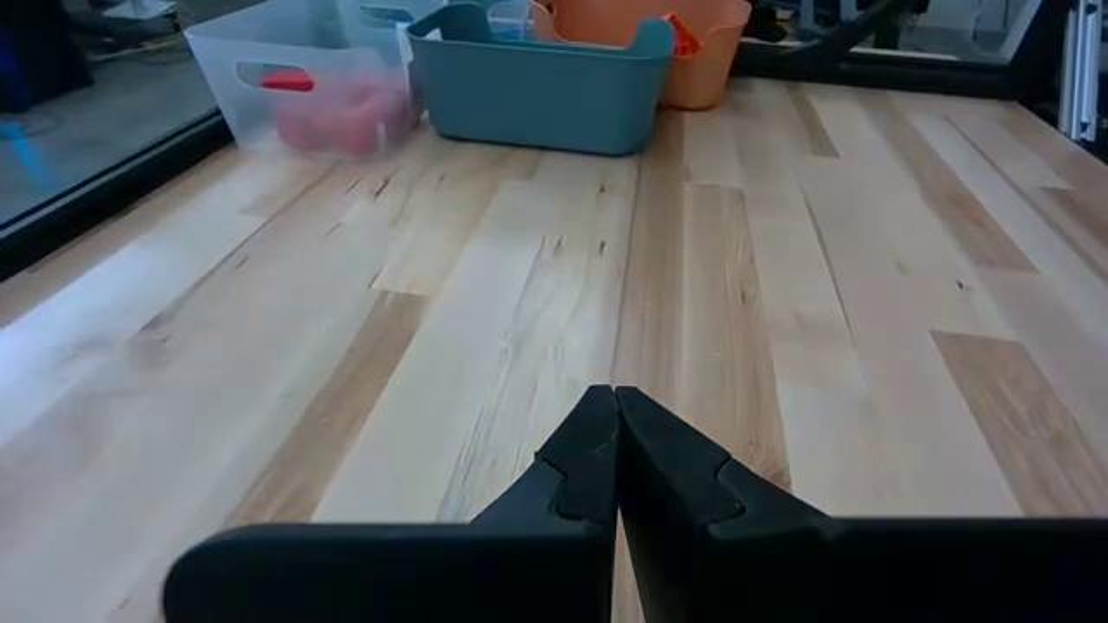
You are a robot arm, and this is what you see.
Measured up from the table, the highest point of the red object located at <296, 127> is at 1.9 centimeters.
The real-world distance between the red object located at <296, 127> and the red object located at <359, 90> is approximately 5.4 centimeters.
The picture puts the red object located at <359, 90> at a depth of 41.8 centimeters.
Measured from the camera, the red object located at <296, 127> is 41.6 centimeters away.
